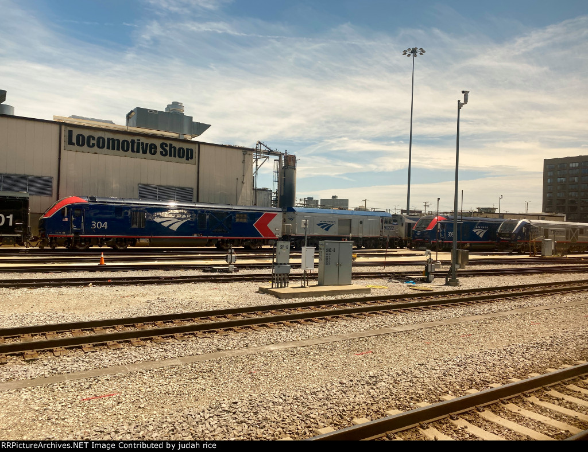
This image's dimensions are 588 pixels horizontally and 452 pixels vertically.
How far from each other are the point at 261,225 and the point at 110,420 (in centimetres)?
3053

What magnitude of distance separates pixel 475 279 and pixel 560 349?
1309 centimetres

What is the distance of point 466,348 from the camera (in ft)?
29.1

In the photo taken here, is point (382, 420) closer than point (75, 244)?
Yes

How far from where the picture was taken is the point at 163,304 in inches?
499

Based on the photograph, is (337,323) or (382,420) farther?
(337,323)

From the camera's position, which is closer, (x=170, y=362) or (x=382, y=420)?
(x=382, y=420)

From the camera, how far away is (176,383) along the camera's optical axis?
6.62 meters

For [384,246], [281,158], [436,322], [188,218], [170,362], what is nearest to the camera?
[170,362]

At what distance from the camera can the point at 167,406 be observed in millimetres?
5734

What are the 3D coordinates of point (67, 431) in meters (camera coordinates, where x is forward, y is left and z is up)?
(4.96, 2.71, -2.45)

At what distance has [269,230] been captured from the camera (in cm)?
3606

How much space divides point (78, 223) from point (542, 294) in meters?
26.7

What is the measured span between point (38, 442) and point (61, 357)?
3570mm

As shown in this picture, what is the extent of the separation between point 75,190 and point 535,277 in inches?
1430

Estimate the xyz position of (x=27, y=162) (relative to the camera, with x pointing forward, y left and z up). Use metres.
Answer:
(35.00, 22.51, 5.40)

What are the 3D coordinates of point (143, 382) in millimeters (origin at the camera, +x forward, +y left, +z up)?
(6605, 2392, -2502)

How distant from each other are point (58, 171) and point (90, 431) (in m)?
36.8

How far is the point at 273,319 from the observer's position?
10.8 meters

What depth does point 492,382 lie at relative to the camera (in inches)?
269

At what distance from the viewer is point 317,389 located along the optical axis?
638 centimetres

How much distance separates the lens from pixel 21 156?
3488 cm

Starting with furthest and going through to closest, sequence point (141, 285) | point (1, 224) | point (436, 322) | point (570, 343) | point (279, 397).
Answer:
point (1, 224)
point (141, 285)
point (436, 322)
point (570, 343)
point (279, 397)
